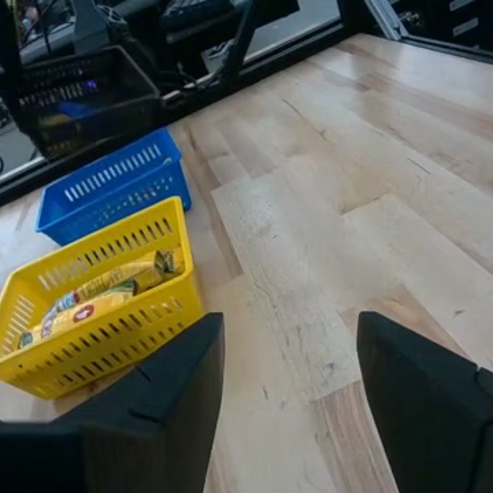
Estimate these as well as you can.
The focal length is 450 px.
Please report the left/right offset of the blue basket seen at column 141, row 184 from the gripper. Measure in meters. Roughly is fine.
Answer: left: 0.12 metres
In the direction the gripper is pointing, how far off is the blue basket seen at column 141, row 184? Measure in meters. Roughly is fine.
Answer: 0.32 metres
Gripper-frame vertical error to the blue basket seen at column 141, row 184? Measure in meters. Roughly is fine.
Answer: down: 0.03 metres
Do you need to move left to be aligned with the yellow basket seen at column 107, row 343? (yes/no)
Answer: yes
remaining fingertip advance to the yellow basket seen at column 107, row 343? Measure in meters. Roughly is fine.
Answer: 0.15 metres
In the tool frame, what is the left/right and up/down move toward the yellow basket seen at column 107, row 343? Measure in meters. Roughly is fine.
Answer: left: 0.10 metres / down: 0.10 metres
